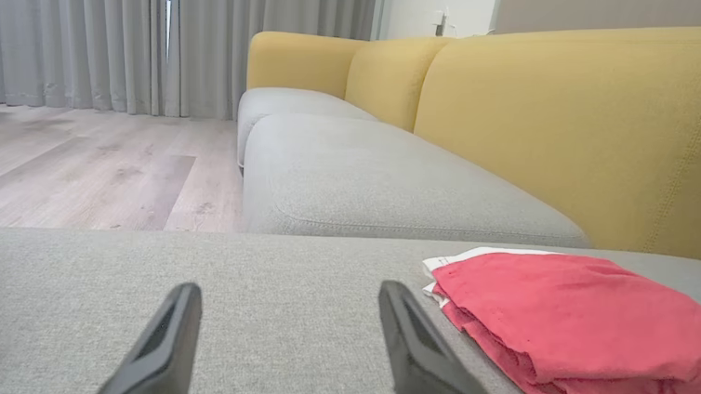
1. How far from the camera would you say pixel (696, 135) is? A rough figure will do.
about 0.7 m
2. How far from the camera would you say pixel (581, 313) is? A rough figure will do.
about 0.3 m
3. How far from the camera would you say pixel (404, 25) is? A rough figure will do.
about 3.0 m
